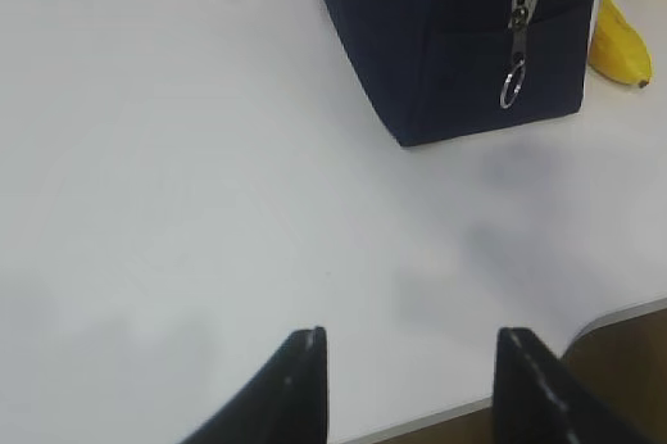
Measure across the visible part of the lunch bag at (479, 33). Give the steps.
Actual size ≈ 18.4 cm
Edges: (337, 33), (588, 33)
Size in pixels = 588 − 337 = 251 px
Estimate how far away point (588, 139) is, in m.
0.450
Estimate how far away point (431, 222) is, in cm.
39.7
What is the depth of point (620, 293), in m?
0.373
